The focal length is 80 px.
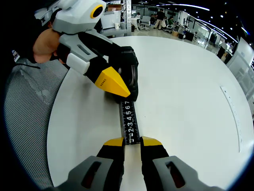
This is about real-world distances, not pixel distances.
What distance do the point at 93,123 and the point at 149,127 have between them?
10.1cm

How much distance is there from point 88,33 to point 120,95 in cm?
13.5

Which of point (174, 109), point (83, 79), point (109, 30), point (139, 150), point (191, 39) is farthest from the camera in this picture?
point (191, 39)

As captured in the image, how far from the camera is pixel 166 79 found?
0.196 m

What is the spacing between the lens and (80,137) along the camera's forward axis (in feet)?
0.406

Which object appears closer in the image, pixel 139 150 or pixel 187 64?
pixel 139 150

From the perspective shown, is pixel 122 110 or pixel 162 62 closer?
pixel 122 110

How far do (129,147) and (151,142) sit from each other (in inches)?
1.82

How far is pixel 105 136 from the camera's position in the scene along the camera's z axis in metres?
0.127

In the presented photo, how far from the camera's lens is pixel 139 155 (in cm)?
10.9

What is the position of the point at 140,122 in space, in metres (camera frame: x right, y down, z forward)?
(0.018, 0.042, 0.140)

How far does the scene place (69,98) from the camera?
174 millimetres

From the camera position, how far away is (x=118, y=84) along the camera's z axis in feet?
0.349

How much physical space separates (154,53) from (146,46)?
0.072 m

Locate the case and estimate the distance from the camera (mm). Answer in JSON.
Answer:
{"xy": [130, 73], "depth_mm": 121}

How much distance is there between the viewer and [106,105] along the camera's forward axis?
0.161m

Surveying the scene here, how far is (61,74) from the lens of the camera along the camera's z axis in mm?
227

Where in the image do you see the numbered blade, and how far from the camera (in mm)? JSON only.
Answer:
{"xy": [127, 121], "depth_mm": 127}

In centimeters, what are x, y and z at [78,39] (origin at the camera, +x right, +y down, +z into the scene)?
(-7.8, -8.8, 8.8)
